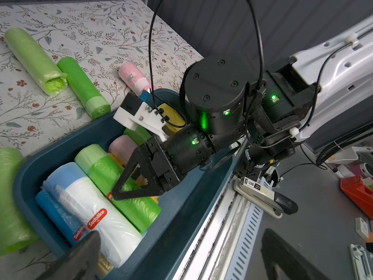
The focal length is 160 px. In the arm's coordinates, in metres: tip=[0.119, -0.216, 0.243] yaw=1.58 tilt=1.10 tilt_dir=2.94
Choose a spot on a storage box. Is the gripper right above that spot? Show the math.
Storage box: pixel (174, 227)
Where the gripper would land: (136, 251)
Offset right in the image ≈ 0.079 m
Offset up in the image ≈ 0.042 m
Image right, in the arm's axes = (cos(yaw), sin(yaw)) = (cos(1.58), sin(1.58)) = (-0.009, 1.000)
Image up, in the arm's axes = (-sin(yaw), cos(yaw)) = (-1.000, -0.009)
Move = offset right × image right + offset up × image up = 0.079 × (-0.009, 1.000) + 0.042 × (-1.000, -0.009) = (-0.043, 0.079) m
Goal = tip + move = (0.119, -0.216) + (-0.043, 0.079) = (0.076, -0.137) m
Length of the move = √((-0.043)² + 0.079²) = 0.090 m
Lined up (within 0.02 m)? 0.090 ≥ 0.02, so no
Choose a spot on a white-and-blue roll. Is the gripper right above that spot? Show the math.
White-and-blue roll: pixel (98, 209)
Where the gripper would land: (136, 251)
Offset right in the image ≈ -0.056 m
Offset up in the image ≈ 0.042 m
Image right, in the arm's axes = (cos(yaw), sin(yaw)) = (cos(1.58), sin(1.58)) = (-0.009, 1.000)
Image up, in the arm's axes = (-sin(yaw), cos(yaw)) = (-1.000, -0.009)
Move = offset right × image right + offset up × image up = -0.056 × (-0.009, 1.000) + 0.042 × (-1.000, -0.009) = (-0.041, -0.056) m
Goal = tip + move = (0.119, -0.216) + (-0.041, -0.056) = (0.078, -0.272) m
Length of the move = √((-0.041)² + (-0.056)²) = 0.069 m
Lined up (within 0.02 m)? 0.069 ≥ 0.02, so no
